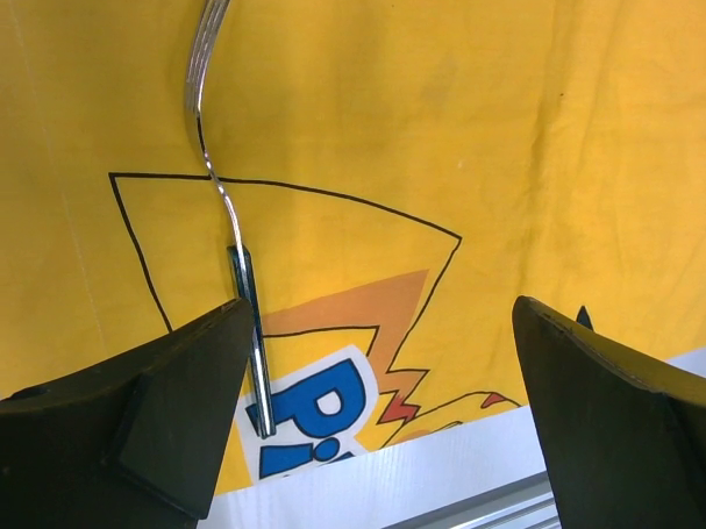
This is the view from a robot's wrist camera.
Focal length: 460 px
**Question:** How far forward, along the gripper's axis, is the fork from the tips of the jaws in cm?
**Answer:** 9.5 cm ahead.

**Question:** Tell me if the fork is further right than the fingers. (yes/no)
**Answer:** No.

